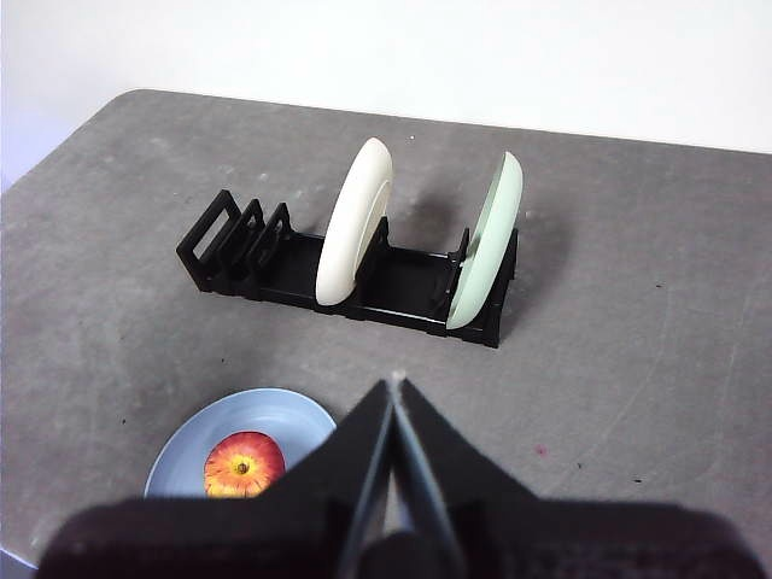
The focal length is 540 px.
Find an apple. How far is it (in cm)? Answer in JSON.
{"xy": [245, 461], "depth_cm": 50.7}
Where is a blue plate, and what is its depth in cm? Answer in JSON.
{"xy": [285, 415], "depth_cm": 58.6}
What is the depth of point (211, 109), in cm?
100.6
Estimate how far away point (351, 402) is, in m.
0.595
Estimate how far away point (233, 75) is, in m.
0.986
